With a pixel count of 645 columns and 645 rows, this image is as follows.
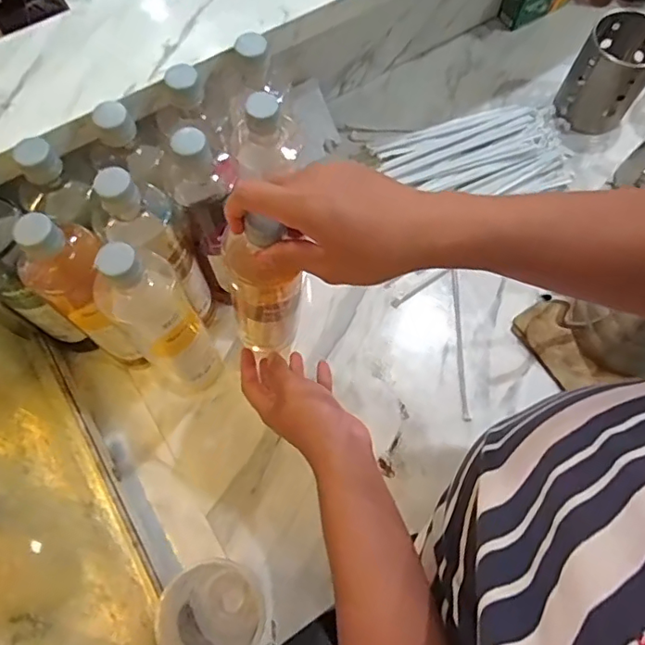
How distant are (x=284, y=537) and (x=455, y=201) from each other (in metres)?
0.415

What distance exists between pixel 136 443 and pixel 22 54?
41.1 cm

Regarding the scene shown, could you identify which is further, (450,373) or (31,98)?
(450,373)

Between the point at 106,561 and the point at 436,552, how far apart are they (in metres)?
0.273

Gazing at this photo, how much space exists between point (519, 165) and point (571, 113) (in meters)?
0.120

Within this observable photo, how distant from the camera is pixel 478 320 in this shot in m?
0.671

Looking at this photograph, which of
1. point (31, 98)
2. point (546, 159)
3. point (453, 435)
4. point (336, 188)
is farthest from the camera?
point (546, 159)

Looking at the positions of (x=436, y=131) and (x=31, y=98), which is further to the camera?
(x=436, y=131)

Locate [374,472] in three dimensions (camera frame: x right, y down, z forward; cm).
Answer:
(4.4, 12.5, 44.6)

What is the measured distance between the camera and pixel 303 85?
72.1cm

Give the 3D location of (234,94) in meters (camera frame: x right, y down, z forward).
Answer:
(-0.087, -0.227, 0.529)

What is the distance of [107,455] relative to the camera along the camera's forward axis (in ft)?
1.918

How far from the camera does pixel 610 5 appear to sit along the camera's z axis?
86.7 centimetres

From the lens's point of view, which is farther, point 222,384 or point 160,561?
point 222,384

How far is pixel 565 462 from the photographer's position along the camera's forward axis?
335mm

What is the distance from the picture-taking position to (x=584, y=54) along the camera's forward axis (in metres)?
0.739

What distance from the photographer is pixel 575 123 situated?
0.767 meters

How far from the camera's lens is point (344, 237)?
346mm

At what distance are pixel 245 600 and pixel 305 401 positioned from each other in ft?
0.834

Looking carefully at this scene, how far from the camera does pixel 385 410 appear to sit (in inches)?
25.08

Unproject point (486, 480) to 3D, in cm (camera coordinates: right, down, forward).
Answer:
(11.7, 11.3, 38.0)

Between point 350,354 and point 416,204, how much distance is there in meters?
0.334

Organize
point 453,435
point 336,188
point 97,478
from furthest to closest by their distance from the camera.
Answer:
1. point 453,435
2. point 97,478
3. point 336,188
